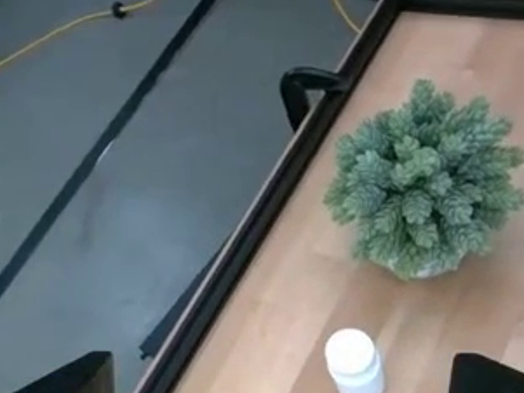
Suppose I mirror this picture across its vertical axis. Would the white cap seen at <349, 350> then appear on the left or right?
left

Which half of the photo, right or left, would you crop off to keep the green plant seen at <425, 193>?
left

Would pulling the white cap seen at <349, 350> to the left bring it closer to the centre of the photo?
yes

